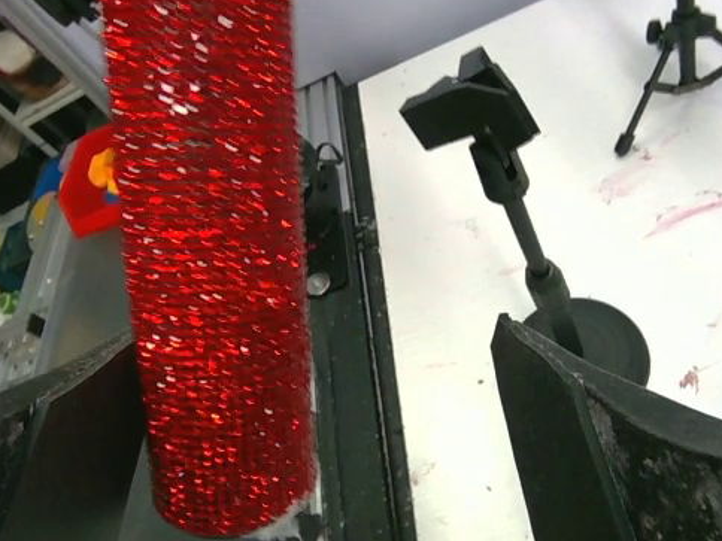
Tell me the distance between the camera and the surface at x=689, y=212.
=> 51.8 cm.
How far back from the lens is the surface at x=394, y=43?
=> 84.0 cm.
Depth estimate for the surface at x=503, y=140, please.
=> 26.2 cm.
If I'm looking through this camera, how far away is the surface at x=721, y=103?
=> 56.1 cm.
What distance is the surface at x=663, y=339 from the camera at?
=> 47.1 cm.
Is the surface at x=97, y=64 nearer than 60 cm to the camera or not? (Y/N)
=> N.
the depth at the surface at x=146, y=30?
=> 10.4 cm.
